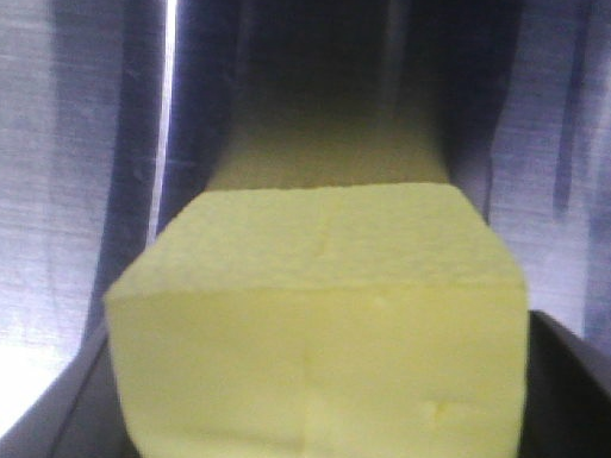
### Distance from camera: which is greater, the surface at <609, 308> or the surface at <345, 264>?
surface at <609, 308>

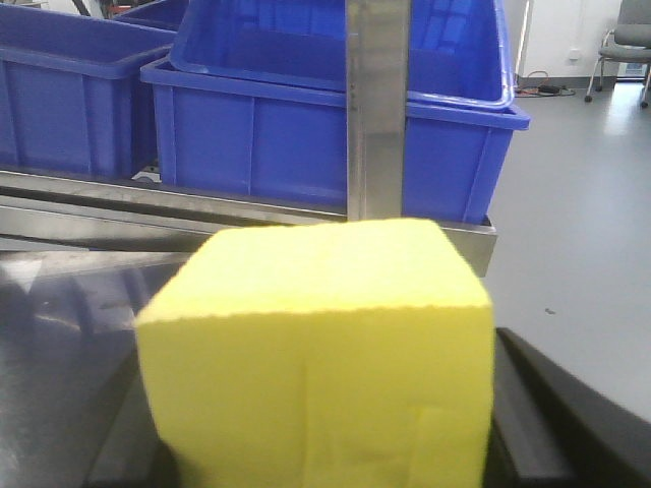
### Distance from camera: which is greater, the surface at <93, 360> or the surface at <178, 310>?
surface at <93, 360>

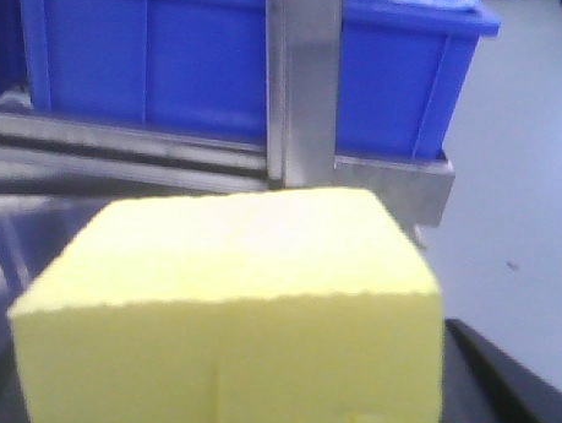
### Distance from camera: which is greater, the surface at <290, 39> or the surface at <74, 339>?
surface at <290, 39>

